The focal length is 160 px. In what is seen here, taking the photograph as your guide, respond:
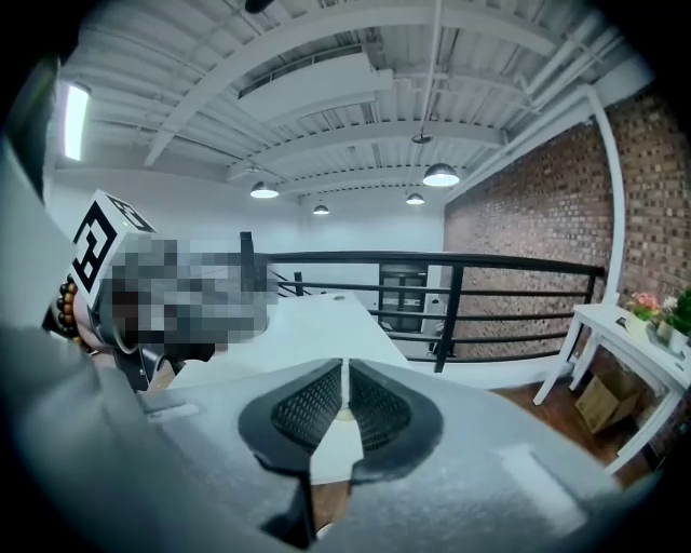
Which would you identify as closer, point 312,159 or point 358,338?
point 358,338

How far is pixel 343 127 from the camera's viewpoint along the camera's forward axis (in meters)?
2.20

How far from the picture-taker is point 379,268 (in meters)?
5.96

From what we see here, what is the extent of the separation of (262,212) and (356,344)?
5.01 meters

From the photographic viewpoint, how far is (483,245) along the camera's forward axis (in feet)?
9.38

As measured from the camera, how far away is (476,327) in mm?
2939

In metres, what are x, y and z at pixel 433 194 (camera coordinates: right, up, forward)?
(2.989, 2.809, 4.972)

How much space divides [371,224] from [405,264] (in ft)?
16.55

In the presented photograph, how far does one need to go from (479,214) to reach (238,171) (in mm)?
5386

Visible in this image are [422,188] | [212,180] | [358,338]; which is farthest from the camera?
[422,188]

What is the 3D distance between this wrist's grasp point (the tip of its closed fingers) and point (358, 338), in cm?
41.9

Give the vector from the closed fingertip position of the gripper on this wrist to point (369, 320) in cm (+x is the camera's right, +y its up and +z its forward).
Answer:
(9.3, -11.9, 50.9)

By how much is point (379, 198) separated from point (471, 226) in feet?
10.29

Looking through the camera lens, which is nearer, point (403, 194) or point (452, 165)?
point (452, 165)

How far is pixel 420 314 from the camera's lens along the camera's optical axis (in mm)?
988

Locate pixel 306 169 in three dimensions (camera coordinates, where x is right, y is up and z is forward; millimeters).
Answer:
(-1064, 2755, 3724)

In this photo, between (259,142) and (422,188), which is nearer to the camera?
(259,142)

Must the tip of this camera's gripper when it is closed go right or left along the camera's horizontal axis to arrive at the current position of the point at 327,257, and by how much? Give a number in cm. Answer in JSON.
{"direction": "left", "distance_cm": 12.3}

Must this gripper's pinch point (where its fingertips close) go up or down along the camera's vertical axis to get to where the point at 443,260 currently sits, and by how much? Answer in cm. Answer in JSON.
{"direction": "up", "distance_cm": 14.0}

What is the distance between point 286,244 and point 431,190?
17.870ft

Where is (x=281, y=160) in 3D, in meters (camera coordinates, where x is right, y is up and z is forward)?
(-1.278, 2.232, 2.657)

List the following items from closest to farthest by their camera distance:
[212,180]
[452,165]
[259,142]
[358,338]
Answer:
1. [358,338]
2. [259,142]
3. [212,180]
4. [452,165]

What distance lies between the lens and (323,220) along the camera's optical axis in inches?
235.11

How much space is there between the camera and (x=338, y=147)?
2.43 meters

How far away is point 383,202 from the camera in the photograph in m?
5.37

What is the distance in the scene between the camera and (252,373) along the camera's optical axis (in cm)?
32.9

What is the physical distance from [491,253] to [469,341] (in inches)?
106.08
